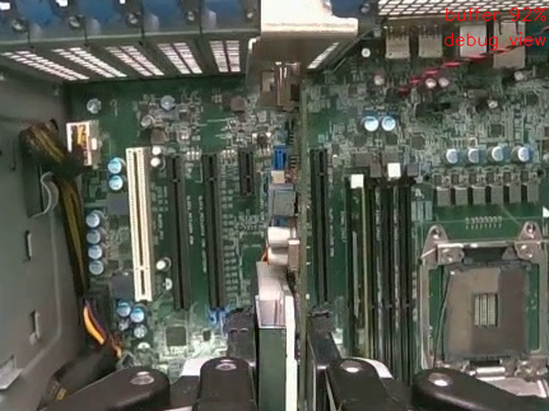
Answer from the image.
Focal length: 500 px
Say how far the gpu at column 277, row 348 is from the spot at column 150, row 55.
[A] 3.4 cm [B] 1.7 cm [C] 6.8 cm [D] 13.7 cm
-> D
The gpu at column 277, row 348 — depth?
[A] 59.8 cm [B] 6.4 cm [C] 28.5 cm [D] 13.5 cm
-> D
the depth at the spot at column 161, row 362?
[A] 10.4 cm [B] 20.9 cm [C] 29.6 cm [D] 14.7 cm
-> C
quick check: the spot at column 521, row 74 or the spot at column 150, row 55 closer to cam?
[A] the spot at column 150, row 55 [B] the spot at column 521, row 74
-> A
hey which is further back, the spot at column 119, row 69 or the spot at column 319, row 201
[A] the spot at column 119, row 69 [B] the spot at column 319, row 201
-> B
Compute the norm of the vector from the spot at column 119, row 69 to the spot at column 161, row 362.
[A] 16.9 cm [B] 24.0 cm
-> A
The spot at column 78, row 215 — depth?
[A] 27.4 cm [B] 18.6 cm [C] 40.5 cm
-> A
